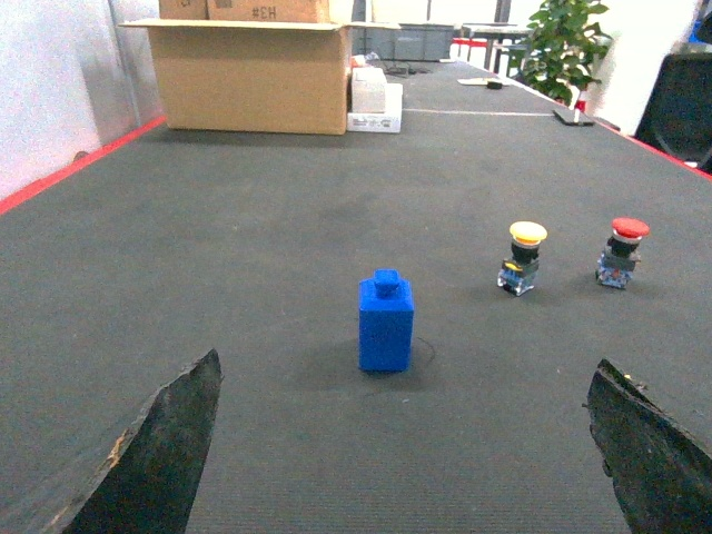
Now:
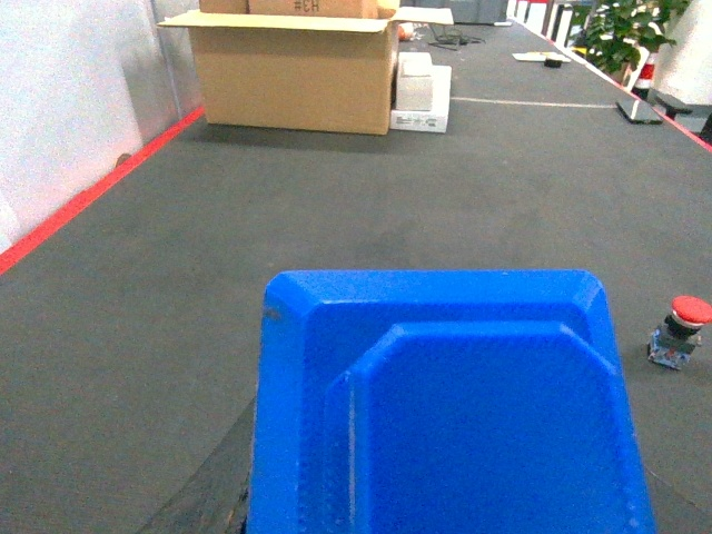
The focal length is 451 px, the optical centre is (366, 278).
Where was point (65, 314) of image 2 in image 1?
[20, 271]
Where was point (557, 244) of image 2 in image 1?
[508, 207]
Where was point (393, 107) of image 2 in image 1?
[349, 110]
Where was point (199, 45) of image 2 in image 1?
[159, 48]
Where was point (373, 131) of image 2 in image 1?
[331, 131]
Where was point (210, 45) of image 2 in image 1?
[170, 47]
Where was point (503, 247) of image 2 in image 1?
[459, 210]
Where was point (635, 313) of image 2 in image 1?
[583, 251]
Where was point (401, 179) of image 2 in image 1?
[359, 165]
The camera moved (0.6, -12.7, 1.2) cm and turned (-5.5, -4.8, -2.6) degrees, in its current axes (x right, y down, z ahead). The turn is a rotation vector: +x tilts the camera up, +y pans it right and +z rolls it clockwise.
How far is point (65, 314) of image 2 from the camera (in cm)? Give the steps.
In image 1: (20, 271)
Lens distortion: small
Corrected for the turn = (20, 271) rotated by (5.5, 4.8, 2.6) degrees = (76, 215)
Disparity in y = 215 - 314 = -99 px
Pixels from centre = 215 - 278 = -63 px
Depth = (focal length * move down - pixels from centre * move ahead) / disparity = (451 * (-12.7) - (-63) * 1.2) / (-99) = (-5727.7 - (-75.6)) / (-99) = -5652.1 / (-99) = 57.1 cm
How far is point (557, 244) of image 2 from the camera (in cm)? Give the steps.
In image 1: (508, 207)
Lens distortion: small
Corrected for the turn = (508, 207) rotated by (5.5, 4.8, 2.6) degrees = (558, 167)
Disparity in y = 167 - 244 = -77 px
Pixels from centre = 167 - 278 = -111 px
Depth = (focal length * move down - pixels from centre * move ahead) / disparity = (451 * (-12.7) - (-111) * 1.2) / (-77) = (-5727.7 - (-133.2)) / (-77) = -5594.5 / (-77) = 72.7 cm
